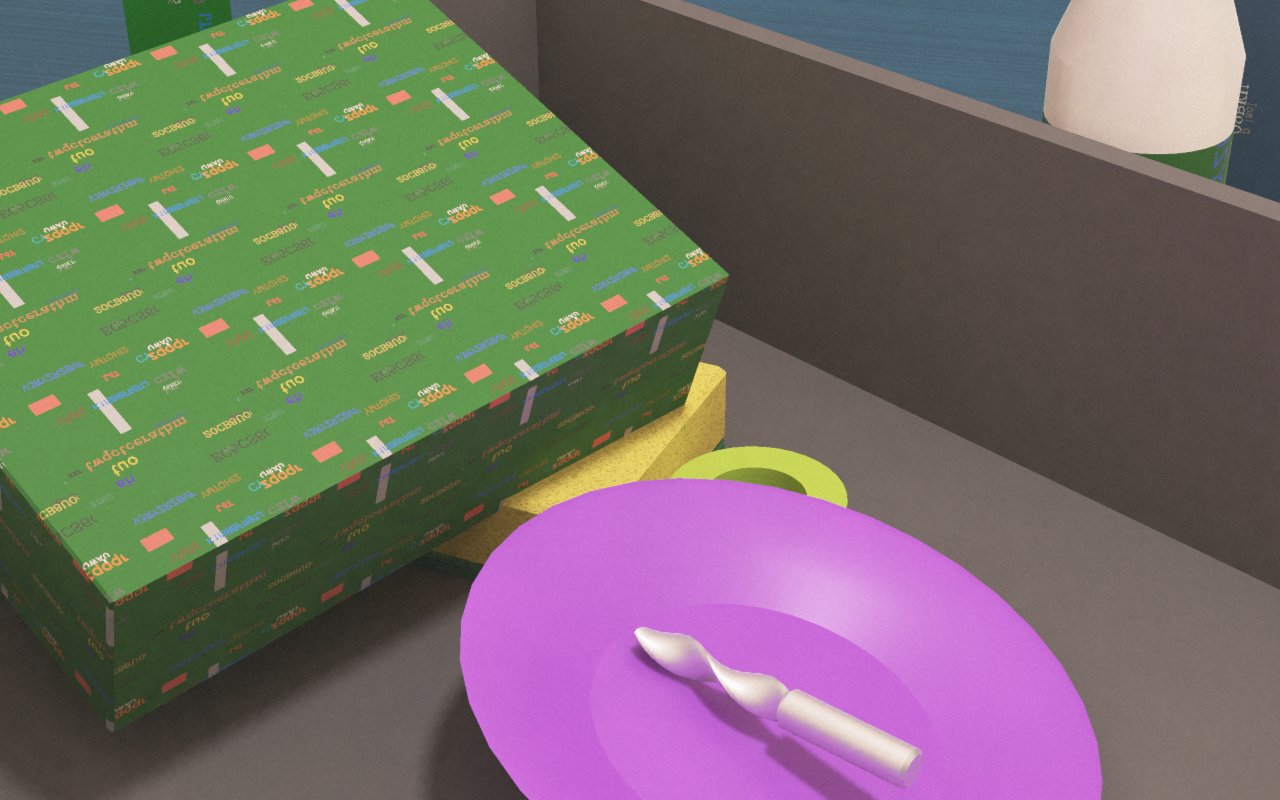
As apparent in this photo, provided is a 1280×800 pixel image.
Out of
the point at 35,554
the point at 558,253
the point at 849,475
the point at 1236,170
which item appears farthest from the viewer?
the point at 1236,170

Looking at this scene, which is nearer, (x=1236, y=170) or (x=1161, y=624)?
(x=1161, y=624)

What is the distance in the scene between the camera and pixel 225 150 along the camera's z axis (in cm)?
56.0

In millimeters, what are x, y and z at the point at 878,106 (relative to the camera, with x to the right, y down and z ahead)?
(79, -97, 632)

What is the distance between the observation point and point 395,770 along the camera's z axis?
516 millimetres

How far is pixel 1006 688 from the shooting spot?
20.71 inches

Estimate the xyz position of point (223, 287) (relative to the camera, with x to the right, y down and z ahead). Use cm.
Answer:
(-11.5, -3.1, 52.5)

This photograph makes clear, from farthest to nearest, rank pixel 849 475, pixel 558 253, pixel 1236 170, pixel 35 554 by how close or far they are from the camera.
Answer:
1. pixel 1236 170
2. pixel 849 475
3. pixel 558 253
4. pixel 35 554

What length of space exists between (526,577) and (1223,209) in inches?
8.90

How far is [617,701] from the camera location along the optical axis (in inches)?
19.71

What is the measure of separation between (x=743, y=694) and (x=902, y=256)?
0.207 m

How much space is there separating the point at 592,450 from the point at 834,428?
113 mm

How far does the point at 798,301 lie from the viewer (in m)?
0.695

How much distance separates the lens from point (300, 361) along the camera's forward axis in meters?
0.513

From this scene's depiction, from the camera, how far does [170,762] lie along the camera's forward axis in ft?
1.703

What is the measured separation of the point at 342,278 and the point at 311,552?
0.081 meters

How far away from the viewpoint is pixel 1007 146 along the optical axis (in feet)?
1.962

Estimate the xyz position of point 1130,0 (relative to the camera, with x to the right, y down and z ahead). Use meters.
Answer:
(0.148, -0.121, 0.576)

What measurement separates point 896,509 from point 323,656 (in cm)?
19.1

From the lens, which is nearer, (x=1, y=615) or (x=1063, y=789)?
(x=1063, y=789)

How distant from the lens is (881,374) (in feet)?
2.222

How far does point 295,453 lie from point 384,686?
3.48 inches

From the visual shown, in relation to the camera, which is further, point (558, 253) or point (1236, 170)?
point (1236, 170)
